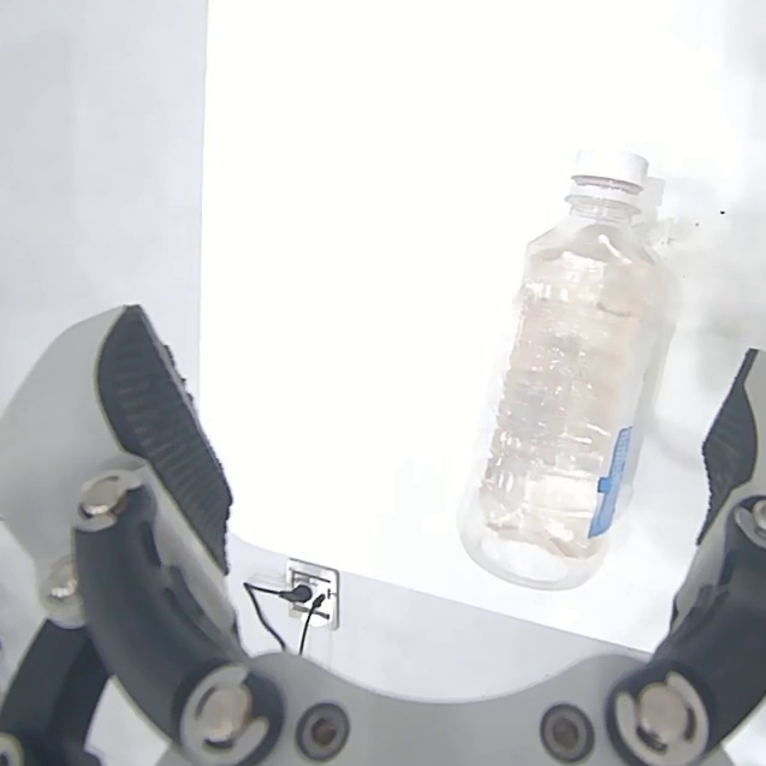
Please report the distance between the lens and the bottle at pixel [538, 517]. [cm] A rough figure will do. It's 29 cm away.
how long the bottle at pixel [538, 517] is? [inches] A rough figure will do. Around 8 in, longest side.
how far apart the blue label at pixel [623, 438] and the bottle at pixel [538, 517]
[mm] 72 mm
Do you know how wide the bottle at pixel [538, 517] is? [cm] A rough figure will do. It measures about 6 cm.
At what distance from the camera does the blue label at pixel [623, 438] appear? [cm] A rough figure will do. It's 25 cm away.
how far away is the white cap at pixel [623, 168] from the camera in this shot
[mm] Approximately 251 mm.
